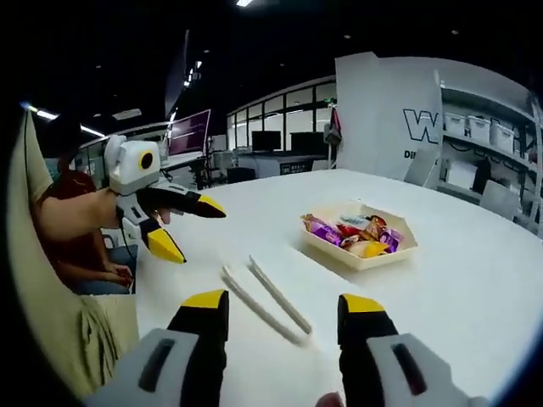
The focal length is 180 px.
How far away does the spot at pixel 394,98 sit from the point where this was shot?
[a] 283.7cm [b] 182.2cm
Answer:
b
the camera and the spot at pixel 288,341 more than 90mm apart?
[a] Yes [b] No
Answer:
a
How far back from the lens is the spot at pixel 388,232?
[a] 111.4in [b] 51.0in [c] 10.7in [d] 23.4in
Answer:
c
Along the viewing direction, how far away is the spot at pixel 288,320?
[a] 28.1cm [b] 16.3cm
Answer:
b
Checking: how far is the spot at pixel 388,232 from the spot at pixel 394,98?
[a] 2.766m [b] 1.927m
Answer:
a
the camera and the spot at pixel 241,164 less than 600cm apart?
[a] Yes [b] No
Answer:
a
